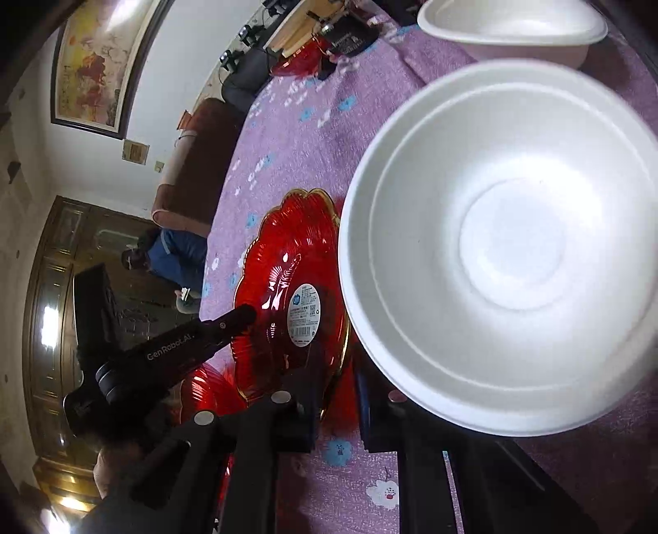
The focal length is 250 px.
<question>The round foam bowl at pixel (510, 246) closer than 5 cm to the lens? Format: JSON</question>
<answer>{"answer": false}</answer>
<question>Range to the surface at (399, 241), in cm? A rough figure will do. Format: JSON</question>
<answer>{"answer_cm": 11}</answer>
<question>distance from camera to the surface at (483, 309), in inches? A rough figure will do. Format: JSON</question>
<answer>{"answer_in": 4}</answer>
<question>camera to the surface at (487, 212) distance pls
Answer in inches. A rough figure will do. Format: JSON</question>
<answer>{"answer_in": 4}</answer>
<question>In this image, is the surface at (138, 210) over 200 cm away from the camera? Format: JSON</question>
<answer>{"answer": true}</answer>
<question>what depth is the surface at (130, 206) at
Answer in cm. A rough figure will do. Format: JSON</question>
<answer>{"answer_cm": 235}</answer>
